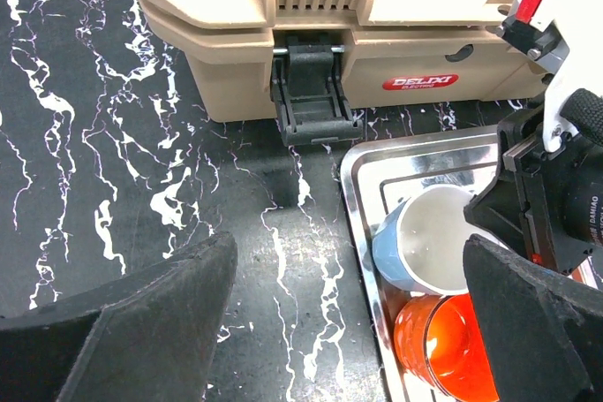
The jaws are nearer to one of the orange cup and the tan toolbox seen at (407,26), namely the tan toolbox.
